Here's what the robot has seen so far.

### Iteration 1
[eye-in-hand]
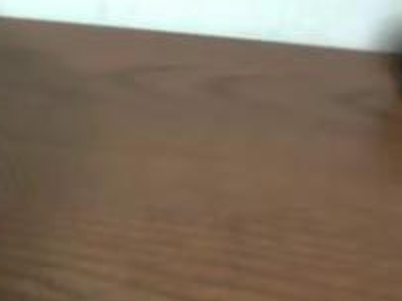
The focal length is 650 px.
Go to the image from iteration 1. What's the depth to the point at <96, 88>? 21.3 inches
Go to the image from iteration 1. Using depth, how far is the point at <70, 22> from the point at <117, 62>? 3.5 inches

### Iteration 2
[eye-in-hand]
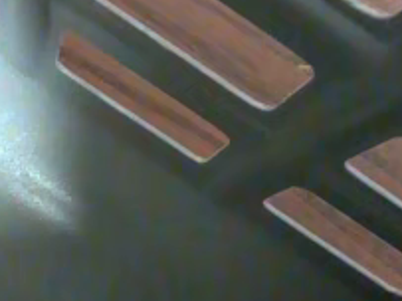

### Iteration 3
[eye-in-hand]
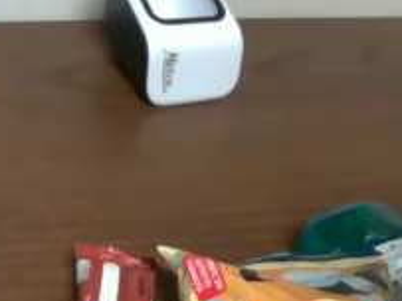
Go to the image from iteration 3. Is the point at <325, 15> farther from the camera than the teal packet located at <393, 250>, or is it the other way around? The point at <325, 15>
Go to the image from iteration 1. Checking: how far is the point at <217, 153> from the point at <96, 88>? 5.0 inches
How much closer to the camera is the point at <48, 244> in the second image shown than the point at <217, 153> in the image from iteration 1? 15.2 inches
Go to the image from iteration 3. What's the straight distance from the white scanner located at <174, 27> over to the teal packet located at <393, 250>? 9.5 inches
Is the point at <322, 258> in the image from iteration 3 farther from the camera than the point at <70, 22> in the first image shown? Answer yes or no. No
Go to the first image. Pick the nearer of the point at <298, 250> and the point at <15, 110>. The point at <298, 250>
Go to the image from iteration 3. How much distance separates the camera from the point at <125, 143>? 19.0 inches
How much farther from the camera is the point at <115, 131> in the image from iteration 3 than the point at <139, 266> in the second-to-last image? 15.4 inches
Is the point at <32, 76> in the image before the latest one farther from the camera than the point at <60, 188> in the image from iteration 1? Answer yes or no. No
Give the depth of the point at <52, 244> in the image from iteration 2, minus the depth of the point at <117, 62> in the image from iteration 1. -19.0 inches
